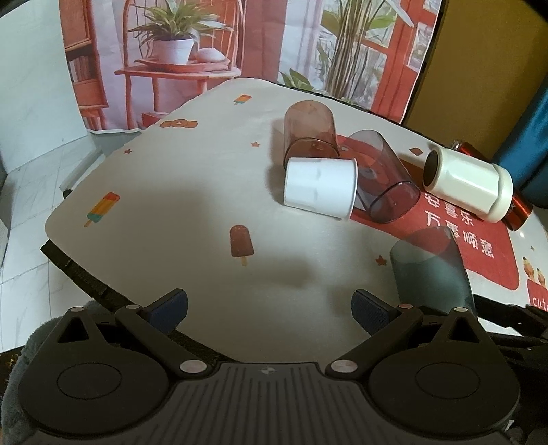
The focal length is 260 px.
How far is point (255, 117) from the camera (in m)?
0.389
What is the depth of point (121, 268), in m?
0.203
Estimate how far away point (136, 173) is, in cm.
27.9
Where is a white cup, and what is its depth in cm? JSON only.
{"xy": [320, 186], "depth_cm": 23.0}
